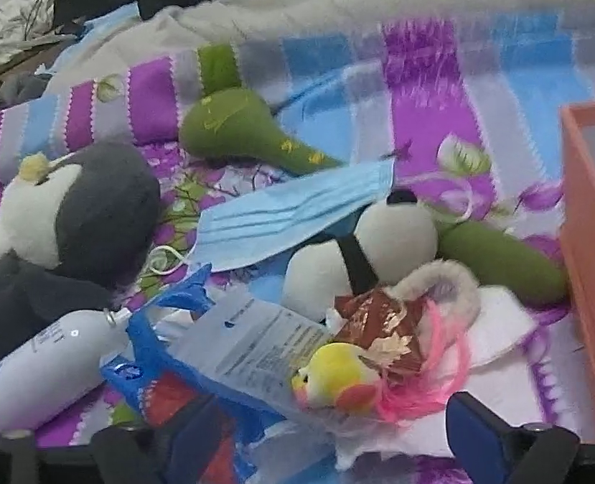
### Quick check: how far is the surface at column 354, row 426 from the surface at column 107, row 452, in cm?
17.4 cm

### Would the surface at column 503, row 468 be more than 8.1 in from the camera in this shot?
no

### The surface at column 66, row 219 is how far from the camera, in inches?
16.4 in

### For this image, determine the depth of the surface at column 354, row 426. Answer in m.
0.244 m

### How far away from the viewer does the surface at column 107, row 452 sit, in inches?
3.5 in

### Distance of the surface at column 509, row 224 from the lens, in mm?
360 mm

